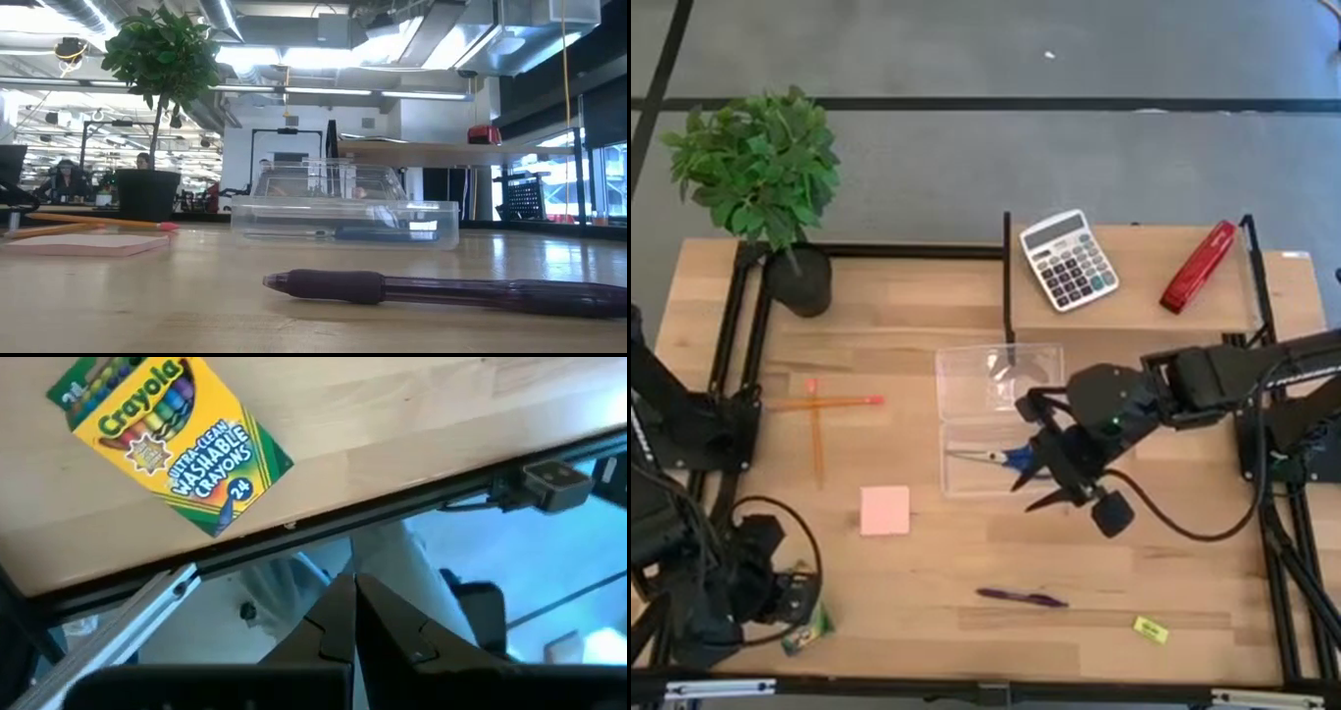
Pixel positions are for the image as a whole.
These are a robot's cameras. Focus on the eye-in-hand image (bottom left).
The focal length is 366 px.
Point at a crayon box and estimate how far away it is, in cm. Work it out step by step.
Pixel: (170, 428)
Endpoints: (126, 473), (218, 377)
Span in the image = sqrt((218 - 126)**2 + (473 - 377)**2) = 133 px
Physical span ~ 7.2 cm
Distance from the camera = focal length * physical span / span in the image = 366 * 7.2 / 133 = 19.8 cm
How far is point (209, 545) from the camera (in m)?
0.28
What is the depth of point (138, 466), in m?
0.20
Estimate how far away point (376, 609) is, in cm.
7.9
